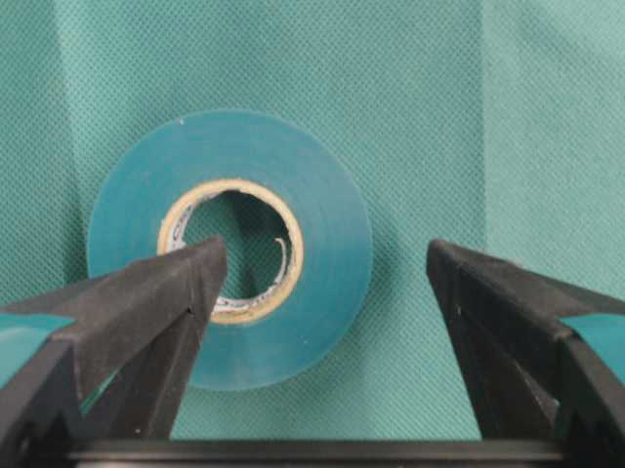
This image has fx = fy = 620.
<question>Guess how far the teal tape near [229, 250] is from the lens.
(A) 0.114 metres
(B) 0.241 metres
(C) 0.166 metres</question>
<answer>C</answer>
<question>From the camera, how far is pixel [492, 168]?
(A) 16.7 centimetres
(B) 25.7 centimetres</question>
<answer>A</answer>
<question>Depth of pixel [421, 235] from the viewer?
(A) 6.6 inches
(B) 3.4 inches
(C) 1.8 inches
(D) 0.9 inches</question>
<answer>A</answer>
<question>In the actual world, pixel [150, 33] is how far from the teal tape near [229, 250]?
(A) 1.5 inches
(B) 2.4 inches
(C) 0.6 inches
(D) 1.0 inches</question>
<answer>B</answer>
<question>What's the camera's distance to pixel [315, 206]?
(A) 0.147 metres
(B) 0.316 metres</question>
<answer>A</answer>
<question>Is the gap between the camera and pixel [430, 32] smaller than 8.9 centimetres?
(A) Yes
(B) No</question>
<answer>B</answer>
